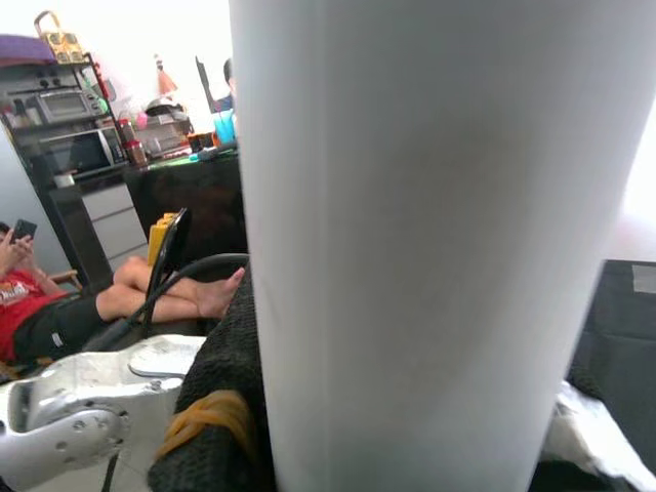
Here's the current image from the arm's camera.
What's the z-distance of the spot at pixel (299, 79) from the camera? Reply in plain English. From the lens, the spot at pixel (299, 79) is about 1.7 in away.
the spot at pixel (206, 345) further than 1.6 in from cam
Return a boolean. true
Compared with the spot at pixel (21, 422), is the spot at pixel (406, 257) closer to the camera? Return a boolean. true
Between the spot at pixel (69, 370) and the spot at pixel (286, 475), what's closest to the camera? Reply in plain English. For the spot at pixel (69, 370) versus the spot at pixel (286, 475), closer to the camera is the spot at pixel (286, 475).
